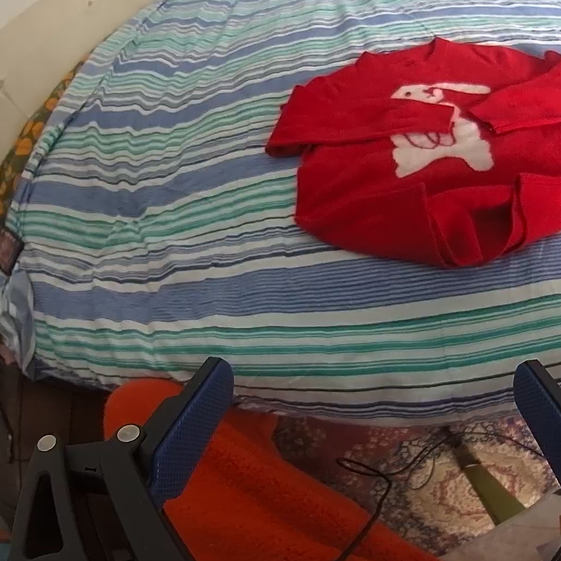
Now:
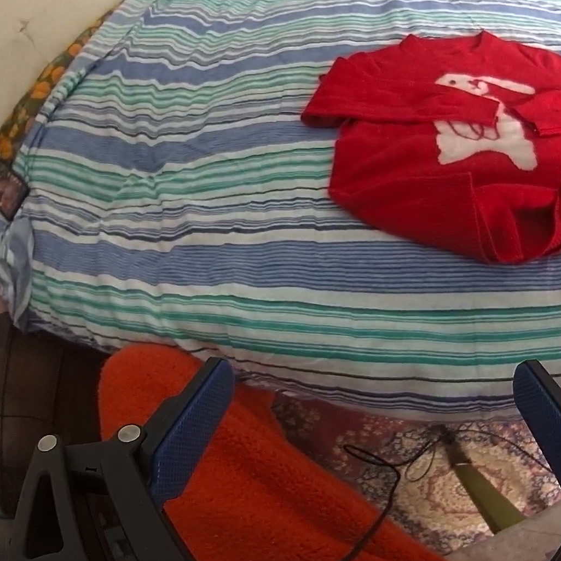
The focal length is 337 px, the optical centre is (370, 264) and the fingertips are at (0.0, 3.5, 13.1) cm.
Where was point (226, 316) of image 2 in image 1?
[211, 345]
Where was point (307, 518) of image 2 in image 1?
[295, 526]
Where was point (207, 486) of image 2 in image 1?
[201, 502]
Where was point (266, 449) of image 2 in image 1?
[254, 465]
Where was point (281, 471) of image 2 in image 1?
[268, 484]
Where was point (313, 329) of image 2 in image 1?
[289, 350]
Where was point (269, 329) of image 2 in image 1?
[249, 354]
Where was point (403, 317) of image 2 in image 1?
[373, 330]
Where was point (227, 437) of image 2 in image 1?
[218, 456]
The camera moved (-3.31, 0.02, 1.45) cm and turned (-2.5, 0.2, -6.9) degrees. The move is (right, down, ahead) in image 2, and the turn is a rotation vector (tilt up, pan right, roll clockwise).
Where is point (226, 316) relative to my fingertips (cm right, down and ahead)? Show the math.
Same point in image 1: (211, 345)
Lens distortion: too large to triangulate
Estimated depth ≈ 27.7 cm
Right of the camera ≈ -12.7 cm
Down from the camera ≈ 4.6 cm
From the fingertips = (right, down, depth) − fingertips = (-12.7, 4.6, 27.7) − (0.0, 3.5, 13.1) = (-12.7, 1.1, 14.6) cm
Between the fingers? no
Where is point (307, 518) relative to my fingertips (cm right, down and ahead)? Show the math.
Same point in image 1: (295, 526)
Lens distortion: too large to triangulate
Estimated depth ≈ 17.6 cm
Right of the camera ≈ -4.2 cm
Down from the camera ≈ 17.0 cm
From the fingertips = (right, down, depth) − fingertips = (-4.2, 17.0, 17.6) − (0.0, 3.5, 13.1) = (-4.2, 13.5, 4.5) cm
Between the fingers? no
